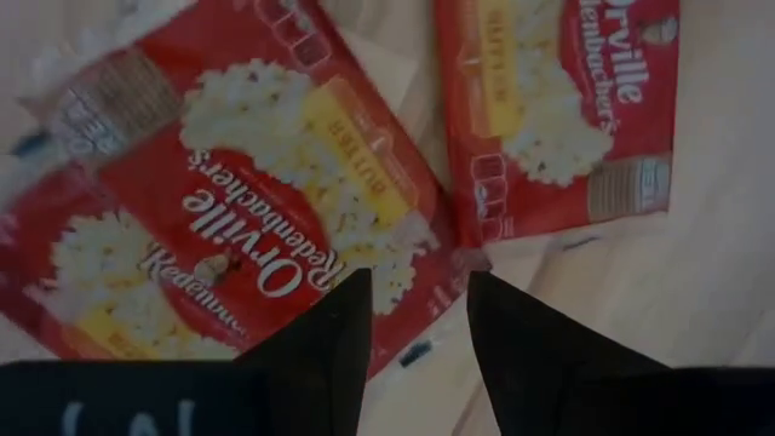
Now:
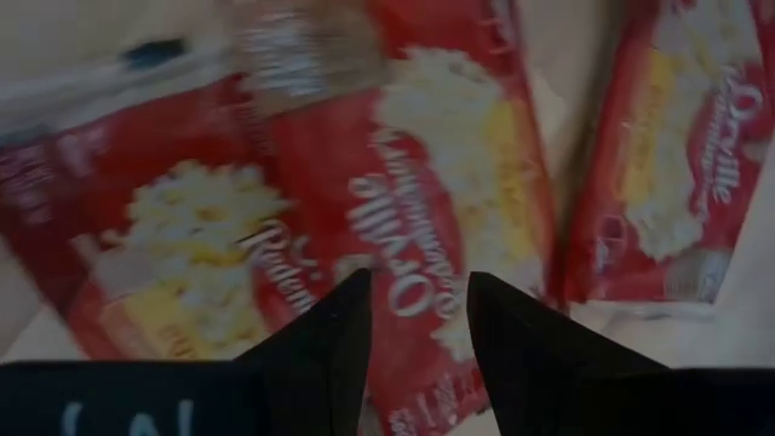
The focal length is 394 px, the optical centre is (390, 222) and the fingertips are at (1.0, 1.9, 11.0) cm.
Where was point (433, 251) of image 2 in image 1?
[291, 236]
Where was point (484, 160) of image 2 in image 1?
[316, 145]
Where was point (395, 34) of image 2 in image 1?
[180, 69]
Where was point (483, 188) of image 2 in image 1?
[326, 169]
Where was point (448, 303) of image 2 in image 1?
[322, 277]
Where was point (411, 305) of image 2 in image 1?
[283, 286]
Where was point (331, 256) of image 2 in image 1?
[191, 262]
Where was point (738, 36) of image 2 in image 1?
out of view
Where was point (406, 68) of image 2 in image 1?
[199, 95]
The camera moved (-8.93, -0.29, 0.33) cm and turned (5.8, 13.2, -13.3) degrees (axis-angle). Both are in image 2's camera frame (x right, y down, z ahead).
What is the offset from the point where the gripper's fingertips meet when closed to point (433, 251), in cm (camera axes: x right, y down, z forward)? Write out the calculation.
In image 1: (291, 236)
Lens distortion: small
With the camera's turn undone = (291, 236) rotated by (-5.8, -13.2, 13.3) degrees = (181, 242)
Shift in x = 181 - 433 = -252 px
Pixels from centre = 181 - 390 = -209 px
Depth = (focal length * move right - pixels from centre * move ahead) / shift = (394 * (-8.93) - (-209) * 0.33) / (-252) = (-3518.42 - (-68.97)) / (-252) = -3449.45 / (-252) = 13.7 cm
Right of the camera = (x - centre x) * depth / focal length = (433 - 390) * 13.7 / 394 = 1.5 cm
Down from the camera = (y - centre y) * depth / focal length = (251 - 222) * 13.7 / 394 = 1.0 cm
Offset = (right, down, depth) - fingertips = (1.5, 1.0, 13.7) - (1.0, 1.9, 11.0) = (0.5, -0.9, 2.7) cm
Would the fingertips close on that exact spot? no
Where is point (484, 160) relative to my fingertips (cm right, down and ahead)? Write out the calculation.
In image 1: (316, 145)
Lens distortion: small
With the camera's turn undone = (316, 145) rotated by (-5.8, -13.2, 13.3) degrees = (236, 155)
Shift in x = 236 - 484 = -248 px
Pixels from centre = 236 - 390 = -154 px
Depth = (focal length * move right - pixels from centre * move ahead) / shift = (394 * (-8.93) - (-154) * 0.33) / (-248) = (-3518.42 - (-50.82)) / (-248) = -3467.6 / (-248) = 14.0 cm
Right of the camera = (x - centre x) * depth / focal length = (484 - 390) * 14.0 / 394 = 3.3 cm
Down from the camera = (y - centre y) * depth / focal length = (160 - 222) * 14.0 / 394 = -2.2 cm
Offset = (right, down, depth) - fingertips = (3.3, -2.2, 14.0) - (1.0, 1.9, 11.0) = (2.3, -4.1, 3.0) cm
Would the fingertips close on that exact spot? no
